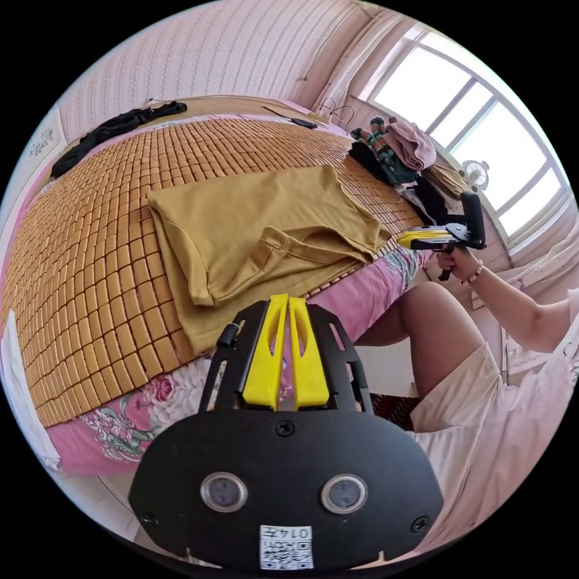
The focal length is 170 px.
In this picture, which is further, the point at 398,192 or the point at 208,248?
the point at 398,192

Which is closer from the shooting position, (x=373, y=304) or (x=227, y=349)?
(x=227, y=349)

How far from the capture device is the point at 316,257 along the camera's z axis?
0.962 feet

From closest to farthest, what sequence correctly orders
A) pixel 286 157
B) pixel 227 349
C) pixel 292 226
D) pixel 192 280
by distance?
pixel 227 349
pixel 192 280
pixel 292 226
pixel 286 157

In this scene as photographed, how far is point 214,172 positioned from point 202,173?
0.028 metres

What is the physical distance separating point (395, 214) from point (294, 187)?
0.410m

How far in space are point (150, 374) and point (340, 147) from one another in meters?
1.101

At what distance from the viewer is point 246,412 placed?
49mm

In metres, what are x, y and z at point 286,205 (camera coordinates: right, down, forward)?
(-0.010, -0.187, 0.327)

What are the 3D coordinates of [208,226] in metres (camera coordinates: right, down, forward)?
(-0.138, -0.113, 0.248)

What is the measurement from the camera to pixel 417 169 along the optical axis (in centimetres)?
48.6

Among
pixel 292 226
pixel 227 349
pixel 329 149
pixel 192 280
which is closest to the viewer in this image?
pixel 227 349

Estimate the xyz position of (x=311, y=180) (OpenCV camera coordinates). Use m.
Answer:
(0.054, -0.311, 0.401)

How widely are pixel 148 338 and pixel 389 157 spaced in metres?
0.970

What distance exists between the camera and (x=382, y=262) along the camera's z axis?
14.59 inches

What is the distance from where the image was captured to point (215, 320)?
20.2 cm

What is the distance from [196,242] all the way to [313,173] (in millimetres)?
400

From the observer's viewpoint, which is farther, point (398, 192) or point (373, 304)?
point (398, 192)

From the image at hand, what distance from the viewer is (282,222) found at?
0.994 ft

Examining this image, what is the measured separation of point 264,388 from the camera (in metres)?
0.064

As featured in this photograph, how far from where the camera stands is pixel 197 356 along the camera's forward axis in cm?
17.9

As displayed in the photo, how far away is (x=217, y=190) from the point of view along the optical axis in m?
0.285

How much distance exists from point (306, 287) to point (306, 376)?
202 millimetres
